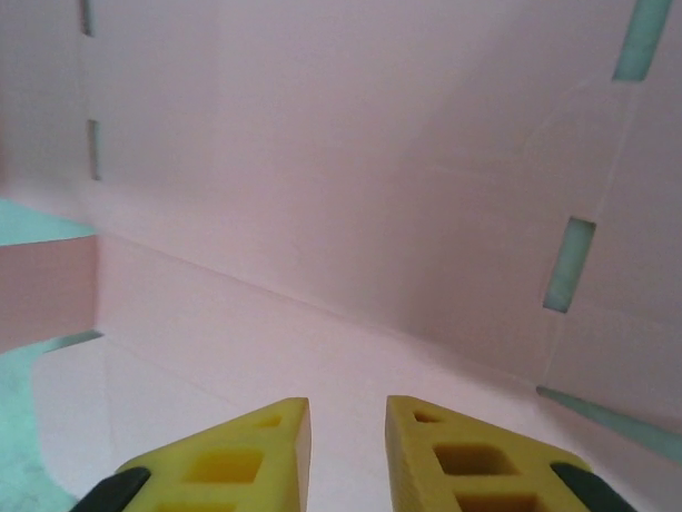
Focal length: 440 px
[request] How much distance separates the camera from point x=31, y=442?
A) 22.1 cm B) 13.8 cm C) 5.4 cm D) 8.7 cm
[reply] A)
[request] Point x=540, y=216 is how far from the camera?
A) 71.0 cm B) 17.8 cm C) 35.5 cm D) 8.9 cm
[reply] D)
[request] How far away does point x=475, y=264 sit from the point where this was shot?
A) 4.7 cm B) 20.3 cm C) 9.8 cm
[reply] C)
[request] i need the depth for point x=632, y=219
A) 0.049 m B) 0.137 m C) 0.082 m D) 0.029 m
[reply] C)
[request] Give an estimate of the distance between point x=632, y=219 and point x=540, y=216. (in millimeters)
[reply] 16 mm
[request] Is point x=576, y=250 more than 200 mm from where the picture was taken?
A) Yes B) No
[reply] B)
